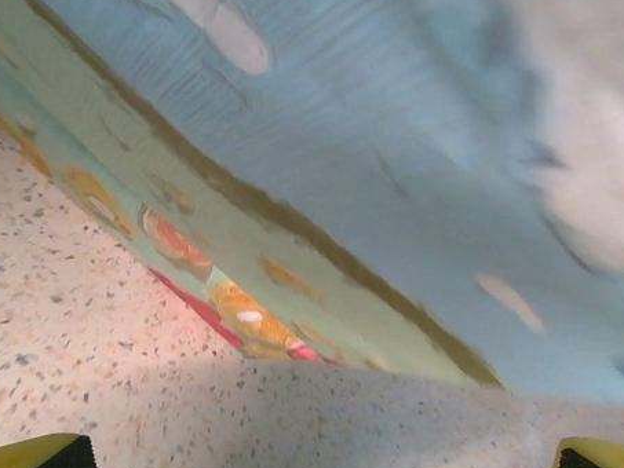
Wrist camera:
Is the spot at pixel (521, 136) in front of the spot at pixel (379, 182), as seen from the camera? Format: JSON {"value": true}
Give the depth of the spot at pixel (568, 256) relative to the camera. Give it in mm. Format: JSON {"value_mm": 78}
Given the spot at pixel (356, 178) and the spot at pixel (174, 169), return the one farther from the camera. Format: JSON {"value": "spot at pixel (174, 169)"}
